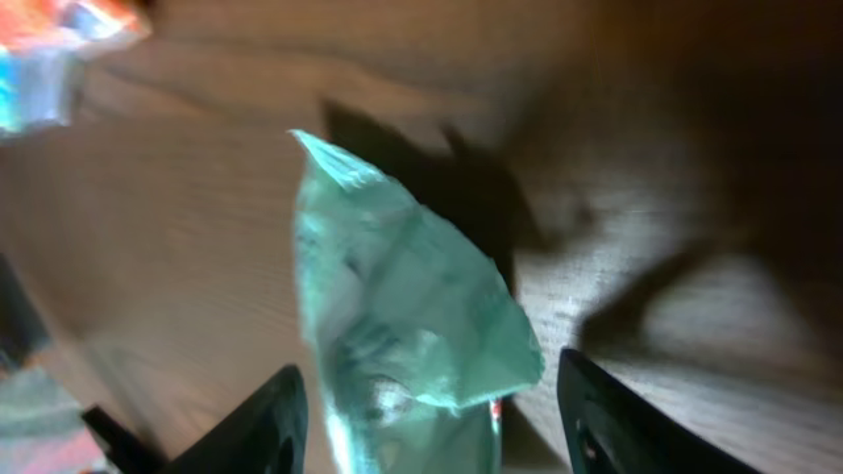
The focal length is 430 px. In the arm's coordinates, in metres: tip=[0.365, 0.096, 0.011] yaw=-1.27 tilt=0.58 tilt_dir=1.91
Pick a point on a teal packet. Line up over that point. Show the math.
Teal packet: at (416, 331)
Spot straight below the gripper: (416, 392)
Error right in the image: about -0.002 m
Error up in the image: about 0.015 m
Image right, in the arm's axes = (cos(yaw), sin(yaw)) = (cos(-1.27), sin(-1.27)) = (0.296, -0.955)
Image up, in the arm's axes = (-sin(yaw), cos(yaw)) = (0.955, 0.296)
Move = error right * image right + error up * image up = -0.002 * (0.296, -0.955) + 0.015 * (0.955, 0.296) = (0.014, 0.006) m
Goal = tip + move = (0.365, 0.096) + (0.014, 0.006) = (0.379, 0.102) m
Length of the move = sqrt(0.014^2 + 0.006^2) = 0.015 m
Lined up already (within 0.02 m)? 0.015 < 0.02, so yes
